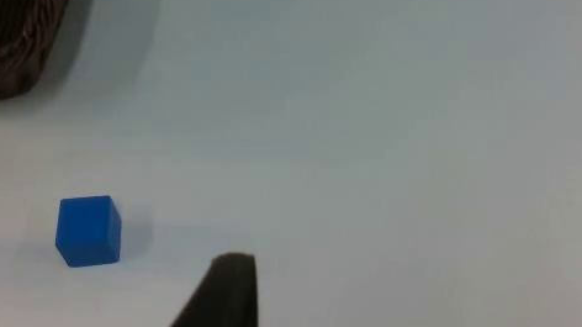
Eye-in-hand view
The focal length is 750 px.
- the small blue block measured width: 3.8 cm
